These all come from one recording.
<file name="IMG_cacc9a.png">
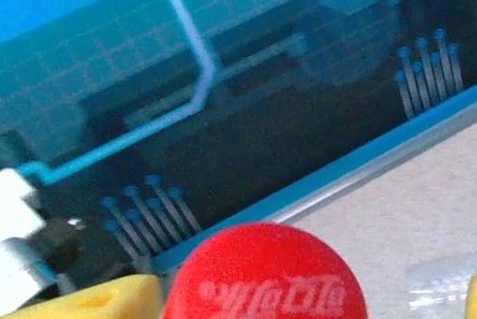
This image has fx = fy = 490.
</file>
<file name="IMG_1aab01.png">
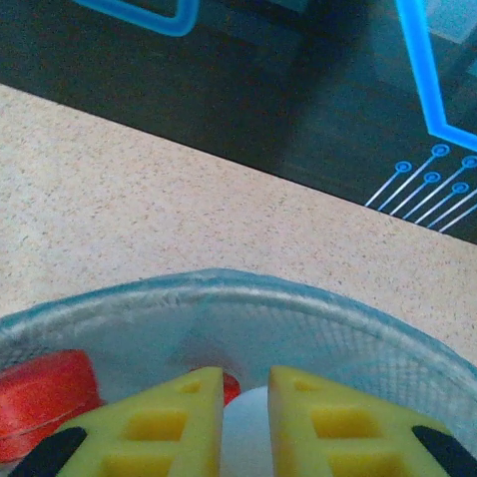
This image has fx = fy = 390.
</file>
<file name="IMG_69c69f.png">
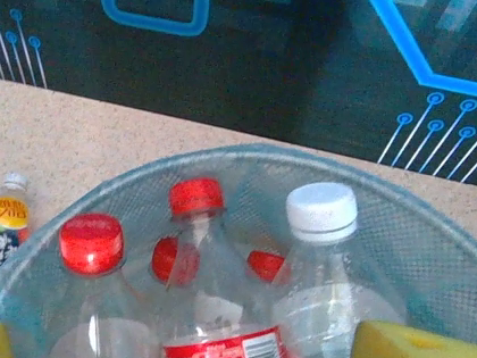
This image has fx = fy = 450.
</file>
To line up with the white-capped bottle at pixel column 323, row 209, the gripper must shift right.
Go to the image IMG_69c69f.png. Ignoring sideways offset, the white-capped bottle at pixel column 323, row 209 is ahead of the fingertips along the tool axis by 106 mm.
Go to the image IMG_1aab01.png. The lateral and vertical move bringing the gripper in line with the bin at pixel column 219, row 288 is 8 mm left and 8 mm up.
